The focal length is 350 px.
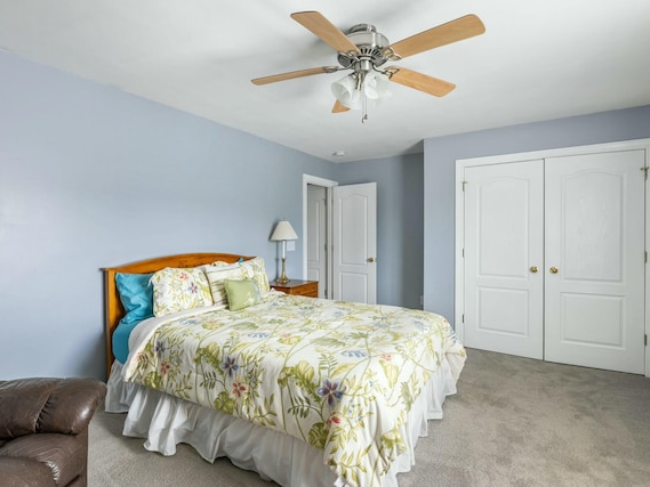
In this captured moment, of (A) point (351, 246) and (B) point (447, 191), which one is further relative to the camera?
(A) point (351, 246)

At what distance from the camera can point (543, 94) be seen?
284 centimetres

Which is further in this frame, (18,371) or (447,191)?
(447,191)

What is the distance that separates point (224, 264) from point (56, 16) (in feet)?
6.56

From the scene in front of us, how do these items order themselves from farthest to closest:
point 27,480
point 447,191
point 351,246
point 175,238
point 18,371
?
point 351,246
point 447,191
point 175,238
point 18,371
point 27,480

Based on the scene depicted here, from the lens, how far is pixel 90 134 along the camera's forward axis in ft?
8.11

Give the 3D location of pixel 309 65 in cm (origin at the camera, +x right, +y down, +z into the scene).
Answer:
(-11, -118, 229)

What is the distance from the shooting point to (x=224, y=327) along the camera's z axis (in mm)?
2152

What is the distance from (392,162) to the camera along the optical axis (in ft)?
16.3

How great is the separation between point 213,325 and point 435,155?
310 cm

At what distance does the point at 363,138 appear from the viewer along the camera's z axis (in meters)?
4.05

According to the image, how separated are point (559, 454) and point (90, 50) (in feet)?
12.0

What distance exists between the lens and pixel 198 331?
210 centimetres

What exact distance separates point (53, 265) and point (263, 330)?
1520 mm

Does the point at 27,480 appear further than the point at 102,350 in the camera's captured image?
No

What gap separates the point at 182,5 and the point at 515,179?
3.35 m

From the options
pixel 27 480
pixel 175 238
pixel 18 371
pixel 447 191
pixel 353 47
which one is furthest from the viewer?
pixel 447 191

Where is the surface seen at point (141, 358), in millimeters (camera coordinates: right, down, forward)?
(-1166, 730, 2151)

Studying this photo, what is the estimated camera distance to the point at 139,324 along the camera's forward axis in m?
2.31

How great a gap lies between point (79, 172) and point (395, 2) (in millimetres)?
2310

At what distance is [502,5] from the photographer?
1.74 metres

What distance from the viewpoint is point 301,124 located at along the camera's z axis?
3.52 metres

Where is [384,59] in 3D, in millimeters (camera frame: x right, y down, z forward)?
(328, -1025, 1945)
